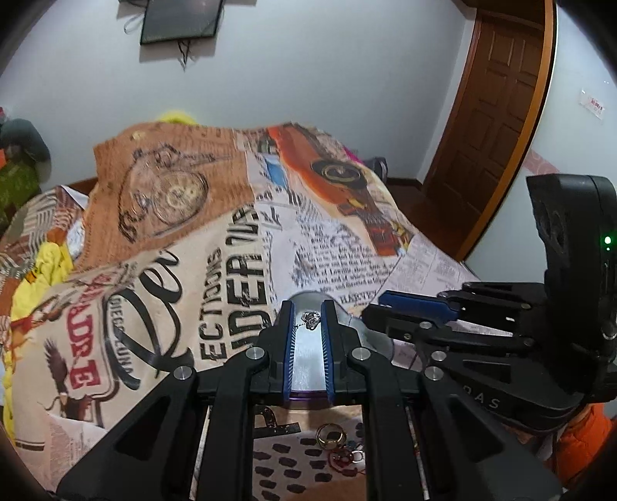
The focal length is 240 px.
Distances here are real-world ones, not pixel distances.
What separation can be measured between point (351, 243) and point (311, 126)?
0.585 meters

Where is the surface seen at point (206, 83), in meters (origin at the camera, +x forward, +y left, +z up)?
(0.943, 0.540, 0.872)

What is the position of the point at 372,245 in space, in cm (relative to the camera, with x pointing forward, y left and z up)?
(32.2, -8.8, 0.4)

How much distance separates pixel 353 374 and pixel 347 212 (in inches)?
17.25

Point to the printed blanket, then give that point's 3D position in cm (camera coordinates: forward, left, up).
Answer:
(162, 316), at (19.9, 14.8, -6.9)

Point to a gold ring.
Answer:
(331, 436)

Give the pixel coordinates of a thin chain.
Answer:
(311,320)

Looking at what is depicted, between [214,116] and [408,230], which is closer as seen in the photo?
[408,230]

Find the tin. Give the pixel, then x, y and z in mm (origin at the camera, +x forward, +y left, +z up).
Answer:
[309,358], at (162, 0, -82)

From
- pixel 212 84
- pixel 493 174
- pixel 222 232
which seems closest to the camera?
pixel 222 232

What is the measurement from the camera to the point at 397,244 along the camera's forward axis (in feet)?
1.114

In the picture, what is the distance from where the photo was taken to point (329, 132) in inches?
57.66

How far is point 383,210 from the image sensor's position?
1.793 feet

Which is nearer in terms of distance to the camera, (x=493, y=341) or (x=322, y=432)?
(x=493, y=341)

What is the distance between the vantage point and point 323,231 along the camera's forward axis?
0.323m

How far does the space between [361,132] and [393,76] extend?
1.668 ft

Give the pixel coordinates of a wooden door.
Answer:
(494, 116)

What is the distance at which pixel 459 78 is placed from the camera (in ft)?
4.348

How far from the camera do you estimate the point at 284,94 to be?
1.166 m

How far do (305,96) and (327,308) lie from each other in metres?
1.457

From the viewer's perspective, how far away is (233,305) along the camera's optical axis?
0.702 ft

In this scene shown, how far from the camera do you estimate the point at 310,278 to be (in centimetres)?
26.1
